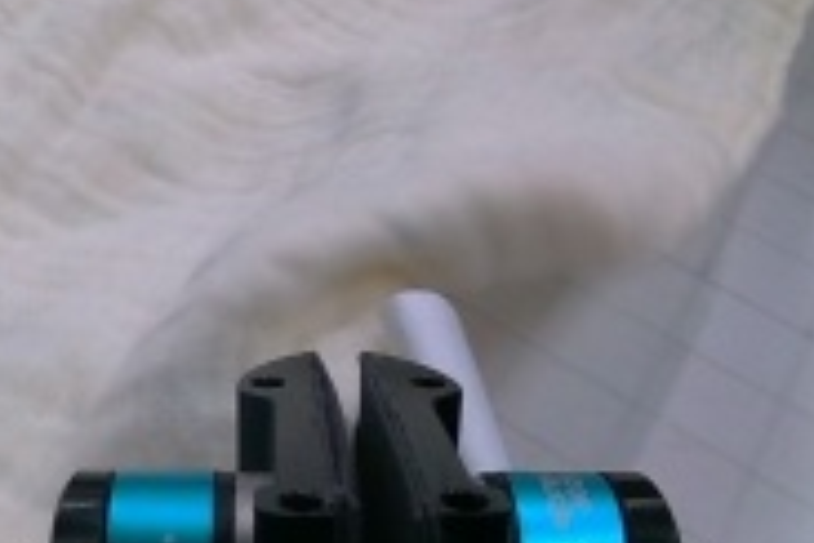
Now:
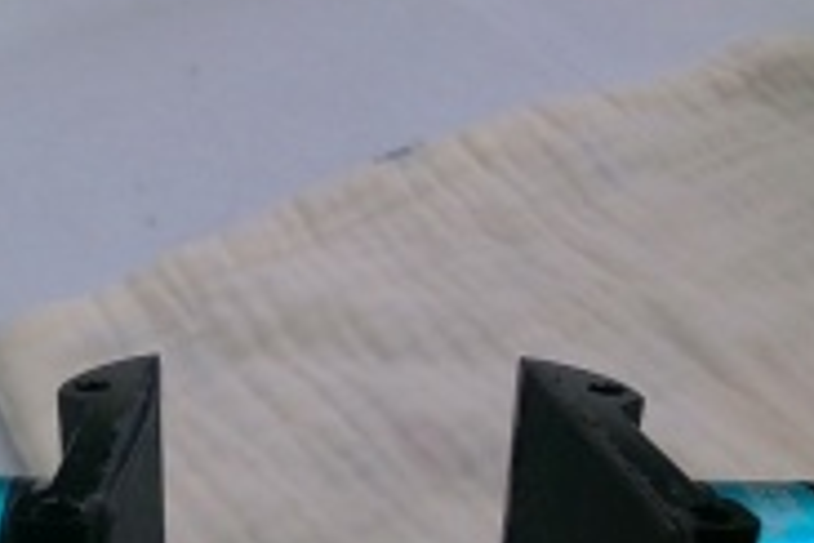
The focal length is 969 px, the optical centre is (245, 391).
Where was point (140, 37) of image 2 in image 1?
out of view
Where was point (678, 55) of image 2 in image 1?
out of view
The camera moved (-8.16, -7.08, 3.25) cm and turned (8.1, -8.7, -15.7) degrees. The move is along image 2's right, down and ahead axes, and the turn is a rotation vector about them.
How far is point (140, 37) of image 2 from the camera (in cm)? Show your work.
In image 1: out of view, so can't triangulate
Depth by eye ≈ 27.5 cm
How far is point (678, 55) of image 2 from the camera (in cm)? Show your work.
In image 1: out of view, so can't triangulate
Depth by eye ≈ 30.5 cm
